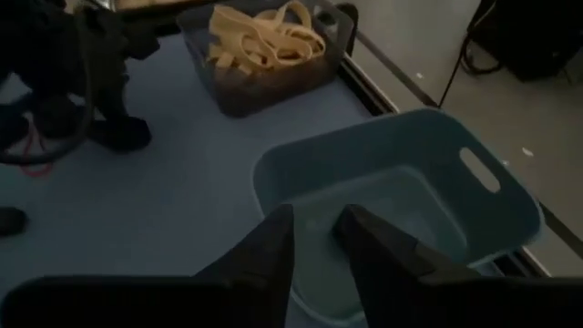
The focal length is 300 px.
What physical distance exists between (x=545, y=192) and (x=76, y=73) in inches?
69.85

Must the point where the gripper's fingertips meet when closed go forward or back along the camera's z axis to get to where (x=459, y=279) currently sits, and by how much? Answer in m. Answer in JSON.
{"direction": "back", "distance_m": 0.054}

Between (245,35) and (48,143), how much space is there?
0.263 meters

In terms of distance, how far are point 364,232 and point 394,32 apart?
241.3 centimetres

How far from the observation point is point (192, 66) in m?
0.438

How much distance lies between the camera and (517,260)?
26.0 cm

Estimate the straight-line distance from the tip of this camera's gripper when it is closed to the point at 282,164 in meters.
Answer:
0.155

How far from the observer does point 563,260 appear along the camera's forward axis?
3.872ft

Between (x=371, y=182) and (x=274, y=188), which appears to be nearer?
(x=274, y=188)

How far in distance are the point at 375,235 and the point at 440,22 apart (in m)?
2.687

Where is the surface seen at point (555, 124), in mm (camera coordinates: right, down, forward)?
(1465, -230, 1642)

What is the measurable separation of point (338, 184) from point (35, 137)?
0.357 meters

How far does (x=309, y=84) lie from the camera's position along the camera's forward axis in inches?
15.83

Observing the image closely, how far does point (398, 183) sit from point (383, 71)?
1739 mm

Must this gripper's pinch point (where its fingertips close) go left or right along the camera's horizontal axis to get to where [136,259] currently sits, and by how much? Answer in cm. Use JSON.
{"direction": "left", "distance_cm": 15.3}

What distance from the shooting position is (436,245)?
28.1 cm

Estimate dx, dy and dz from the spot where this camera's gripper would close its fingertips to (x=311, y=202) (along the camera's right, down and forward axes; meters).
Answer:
(0.008, 0.020, 0.194)

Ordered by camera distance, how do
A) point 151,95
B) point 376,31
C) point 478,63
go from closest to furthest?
1. point 151,95
2. point 478,63
3. point 376,31

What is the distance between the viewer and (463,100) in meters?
1.730

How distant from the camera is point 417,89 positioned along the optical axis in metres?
1.773

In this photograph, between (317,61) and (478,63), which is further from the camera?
(478,63)

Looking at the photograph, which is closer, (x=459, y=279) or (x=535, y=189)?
(x=459, y=279)

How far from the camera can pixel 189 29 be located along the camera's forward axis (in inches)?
14.93

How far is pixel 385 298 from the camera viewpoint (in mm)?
71

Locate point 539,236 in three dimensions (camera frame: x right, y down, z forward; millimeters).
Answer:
(177, 51, 211)

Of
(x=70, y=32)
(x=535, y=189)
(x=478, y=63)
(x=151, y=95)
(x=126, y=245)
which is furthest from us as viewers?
(x=478, y=63)

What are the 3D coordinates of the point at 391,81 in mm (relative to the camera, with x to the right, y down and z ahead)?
(600, -517, 1821)
